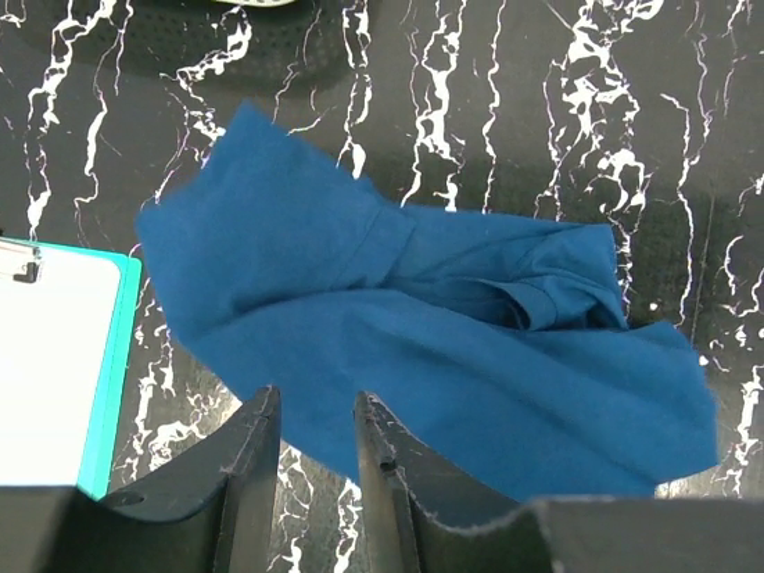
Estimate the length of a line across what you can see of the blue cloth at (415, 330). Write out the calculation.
Actual size ≈ 41.6 cm
Edges: (140, 238), (714, 430)
Apparent size = √((714 - 140)² + (430 - 238)²) = 605 px
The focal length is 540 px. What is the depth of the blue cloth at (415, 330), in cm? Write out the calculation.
Distance from the camera = focal length · actual size / apparent size = 540 · 41.6 / 605 = 37.1 cm
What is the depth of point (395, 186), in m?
0.38
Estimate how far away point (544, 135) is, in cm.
37.4
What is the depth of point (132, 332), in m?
0.40
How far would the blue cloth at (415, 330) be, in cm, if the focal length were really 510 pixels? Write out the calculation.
Distance from the camera = focal length · actual size / apparent size = 510 · 41.6 / 605 = 35.1 cm
